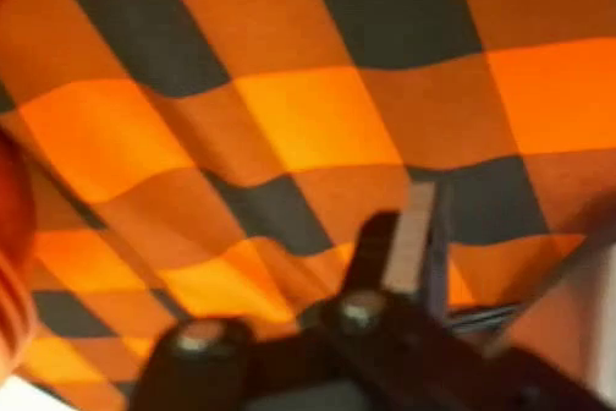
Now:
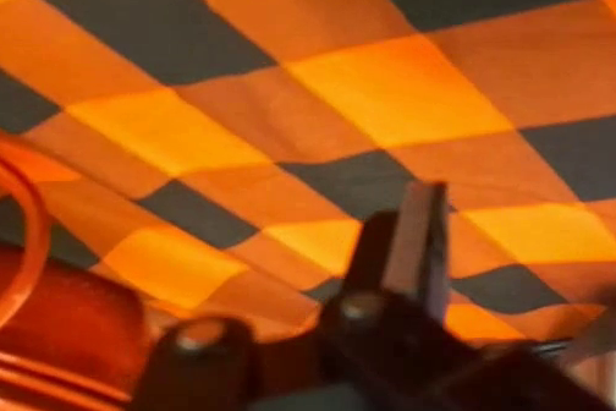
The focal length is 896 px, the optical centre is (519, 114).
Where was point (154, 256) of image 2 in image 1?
[83, 117]
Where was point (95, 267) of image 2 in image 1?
[5, 121]
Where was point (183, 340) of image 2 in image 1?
on the gripper
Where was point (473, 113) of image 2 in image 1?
out of view
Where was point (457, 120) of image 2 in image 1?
out of view
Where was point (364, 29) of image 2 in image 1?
out of view
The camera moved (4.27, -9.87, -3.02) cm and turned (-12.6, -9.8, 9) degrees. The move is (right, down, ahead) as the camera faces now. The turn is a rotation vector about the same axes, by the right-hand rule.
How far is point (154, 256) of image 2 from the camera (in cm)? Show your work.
In image 1: (83, 117)
Lens distortion: small
Without the rotation = (83, 117) rotated by (12.6, 9.8, -9) degrees = (245, -22)
Parallax in y = -22 - 256 = -278 px
Pixels from centre = -22 - 114 = -136 px
Depth = (focal length * move down - pixels from centre * move ahead) / parallax = (896 * (-9.87) - (-136) * (-3.02)) / (-278) = (-8843.52 - 410.72) / (-278) = -9254.24 / (-278) = 33.3 cm
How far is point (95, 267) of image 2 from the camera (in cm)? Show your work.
In image 1: (5, 121)
Lens distortion: small
Without the rotation = (5, 121) rotated by (12.6, 9.8, -9) degrees = (179, -7)
Parallax in y = -7 - 267 = -274 px
Pixels from centre = -7 - 114 = -121 px
Depth = (focal length * move down - pixels from centre * move ahead) / parallax = (896 * (-9.87) - (-121) * (-3.02)) / (-274) = (-8843.52 - 365.42) / (-274) = -9208.94 / (-274) = 33.6 cm
